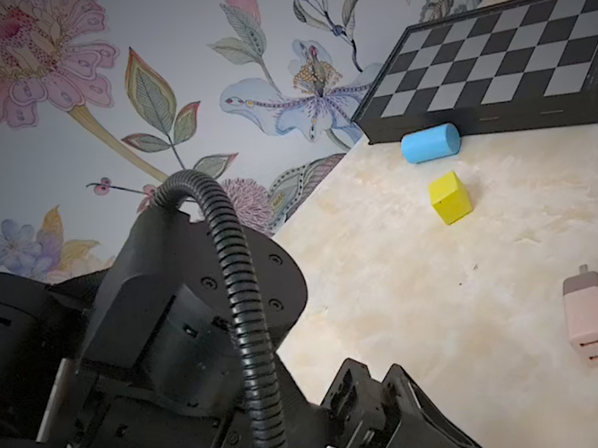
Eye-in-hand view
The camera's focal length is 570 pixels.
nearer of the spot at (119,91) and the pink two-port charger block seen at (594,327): The pink two-port charger block seen at (594,327).
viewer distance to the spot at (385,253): 0.571 m.
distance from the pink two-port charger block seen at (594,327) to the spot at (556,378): 0.057 m.
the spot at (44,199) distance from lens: 0.719 m.
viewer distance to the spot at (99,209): 0.739 m.
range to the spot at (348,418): 0.292 m.
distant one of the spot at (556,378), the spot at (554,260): The spot at (554,260).
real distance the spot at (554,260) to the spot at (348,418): 0.223 m.
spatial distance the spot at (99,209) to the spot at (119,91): 0.123 m.
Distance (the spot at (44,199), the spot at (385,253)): 0.369 m.
